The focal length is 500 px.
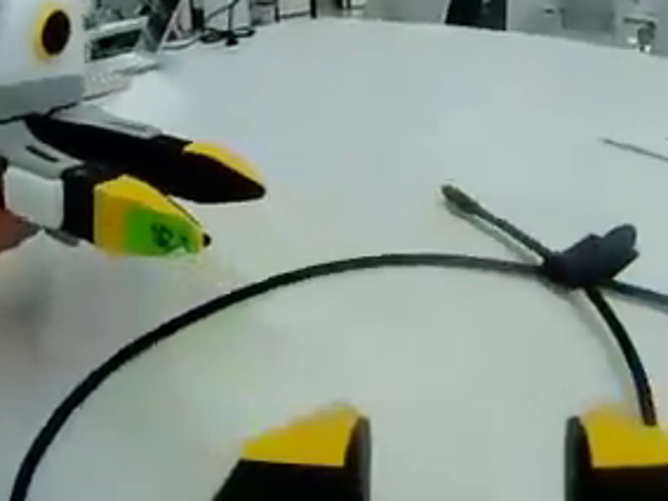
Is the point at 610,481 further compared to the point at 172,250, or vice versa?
the point at 172,250

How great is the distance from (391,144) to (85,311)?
11.98 inches

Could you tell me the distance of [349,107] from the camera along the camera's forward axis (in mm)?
585

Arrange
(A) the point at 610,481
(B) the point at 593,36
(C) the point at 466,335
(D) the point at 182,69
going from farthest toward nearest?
1. (B) the point at 593,36
2. (D) the point at 182,69
3. (C) the point at 466,335
4. (A) the point at 610,481

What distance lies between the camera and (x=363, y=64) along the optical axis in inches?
32.94

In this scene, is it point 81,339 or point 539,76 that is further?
point 539,76

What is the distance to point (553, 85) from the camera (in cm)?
60.9

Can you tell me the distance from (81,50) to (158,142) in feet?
0.240

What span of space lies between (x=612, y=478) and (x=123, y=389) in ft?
0.674

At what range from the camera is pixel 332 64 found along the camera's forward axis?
0.851 meters

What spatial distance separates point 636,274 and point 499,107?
35.0 centimetres

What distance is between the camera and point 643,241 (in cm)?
25.6

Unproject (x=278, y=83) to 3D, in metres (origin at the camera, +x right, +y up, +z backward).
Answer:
(-0.095, 0.258, -0.752)

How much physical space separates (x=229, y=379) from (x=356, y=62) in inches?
30.04

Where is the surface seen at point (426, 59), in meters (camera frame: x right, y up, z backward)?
(0.158, 0.340, -0.825)

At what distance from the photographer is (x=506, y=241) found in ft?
0.923

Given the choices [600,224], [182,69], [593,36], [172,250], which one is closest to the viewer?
[172,250]

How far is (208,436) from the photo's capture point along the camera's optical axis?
7.31 inches

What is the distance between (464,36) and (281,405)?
3.645 feet

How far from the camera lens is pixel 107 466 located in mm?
172

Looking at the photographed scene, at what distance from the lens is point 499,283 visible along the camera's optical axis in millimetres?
247

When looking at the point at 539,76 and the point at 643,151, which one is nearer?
the point at 643,151

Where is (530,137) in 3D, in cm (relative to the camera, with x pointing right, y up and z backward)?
(18.3, 10.5, -42.9)
